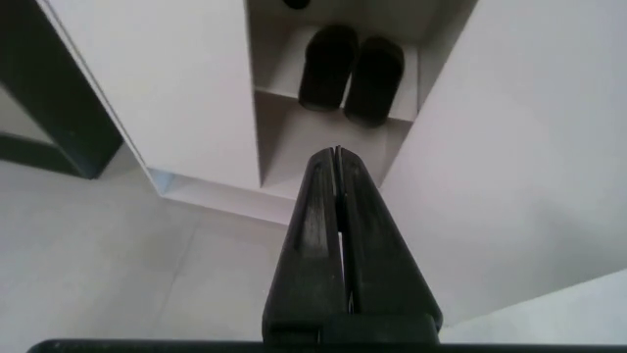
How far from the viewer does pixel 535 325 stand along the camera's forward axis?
641 millimetres

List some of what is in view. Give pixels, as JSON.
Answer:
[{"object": "black slippers", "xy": [350, 69]}]

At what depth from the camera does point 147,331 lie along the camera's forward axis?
63.1 centimetres

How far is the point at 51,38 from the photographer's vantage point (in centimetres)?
62.6
